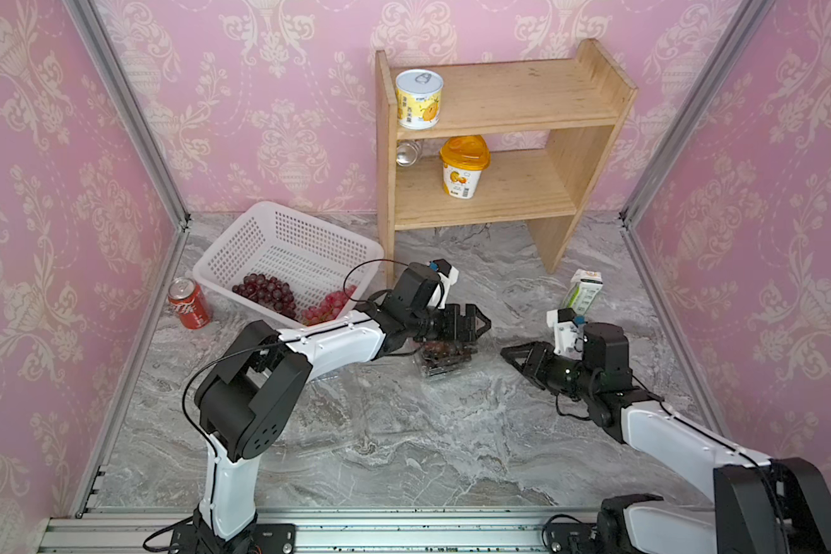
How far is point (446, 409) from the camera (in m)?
0.905
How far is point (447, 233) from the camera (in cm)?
119.3
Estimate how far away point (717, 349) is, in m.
0.967
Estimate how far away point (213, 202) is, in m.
1.244
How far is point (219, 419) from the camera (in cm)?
51.0
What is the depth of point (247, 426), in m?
0.497
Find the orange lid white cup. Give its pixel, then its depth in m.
(464, 158), 0.895 m
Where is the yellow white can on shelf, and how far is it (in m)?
(418, 103), 0.722 m
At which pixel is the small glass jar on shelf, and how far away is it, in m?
(408, 151), 0.964 m
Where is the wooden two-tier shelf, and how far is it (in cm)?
(520, 144), 109.5 cm
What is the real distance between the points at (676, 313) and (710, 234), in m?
0.207
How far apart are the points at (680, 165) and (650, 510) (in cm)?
79.3
